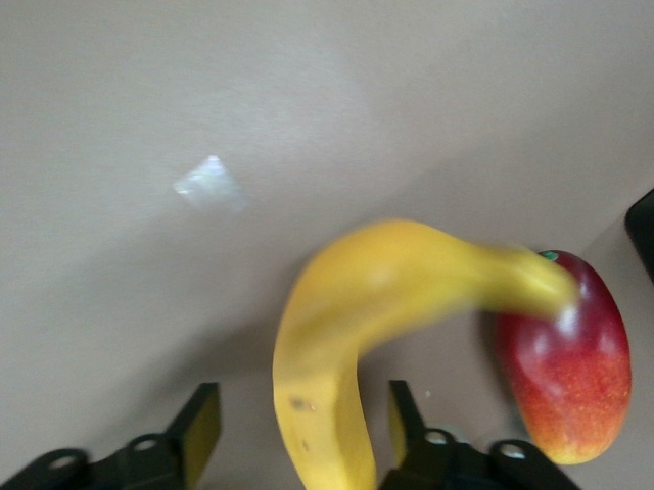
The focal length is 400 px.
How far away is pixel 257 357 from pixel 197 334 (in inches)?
1.32

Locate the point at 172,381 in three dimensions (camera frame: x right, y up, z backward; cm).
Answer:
(-8.2, -6.9, -20.5)

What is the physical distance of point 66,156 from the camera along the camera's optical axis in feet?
0.596

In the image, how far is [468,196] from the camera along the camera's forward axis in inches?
8.84

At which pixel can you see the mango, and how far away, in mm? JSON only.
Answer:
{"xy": [567, 373], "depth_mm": 190}

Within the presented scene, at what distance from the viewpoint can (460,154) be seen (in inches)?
8.68

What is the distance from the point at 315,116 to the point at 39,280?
0.155 meters

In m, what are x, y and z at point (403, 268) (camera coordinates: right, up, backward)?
(0.028, -0.008, -0.153)

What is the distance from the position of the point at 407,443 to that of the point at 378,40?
0.614 feet

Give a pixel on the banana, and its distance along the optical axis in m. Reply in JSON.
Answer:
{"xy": [337, 338], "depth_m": 0.150}

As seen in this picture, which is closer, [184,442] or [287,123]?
[184,442]

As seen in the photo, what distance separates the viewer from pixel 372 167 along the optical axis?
0.211 meters

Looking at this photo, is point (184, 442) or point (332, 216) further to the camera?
point (332, 216)

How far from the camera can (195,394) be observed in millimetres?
144

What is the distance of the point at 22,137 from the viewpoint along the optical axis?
0.581ft

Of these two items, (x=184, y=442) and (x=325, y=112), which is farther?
(x=325, y=112)

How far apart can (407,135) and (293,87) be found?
0.065 metres

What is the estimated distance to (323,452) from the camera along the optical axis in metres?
0.154

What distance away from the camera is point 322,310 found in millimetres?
151
